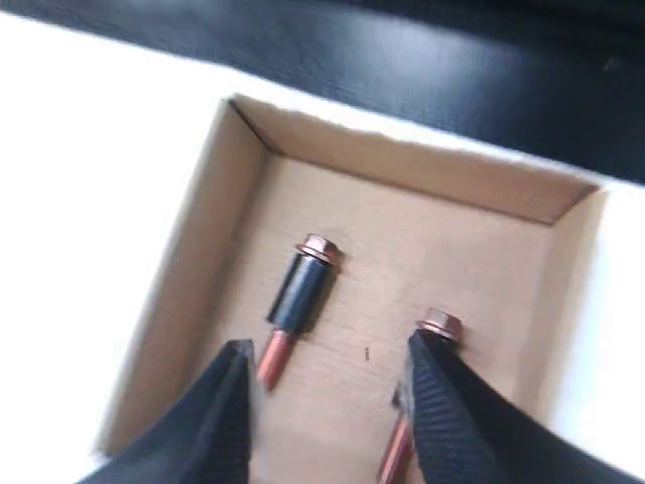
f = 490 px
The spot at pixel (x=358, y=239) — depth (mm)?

233 mm

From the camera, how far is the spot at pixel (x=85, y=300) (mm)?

253 mm

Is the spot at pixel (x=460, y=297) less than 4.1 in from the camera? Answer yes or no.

no

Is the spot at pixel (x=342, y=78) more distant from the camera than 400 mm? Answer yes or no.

no

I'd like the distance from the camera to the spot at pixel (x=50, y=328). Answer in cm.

25.3 cm

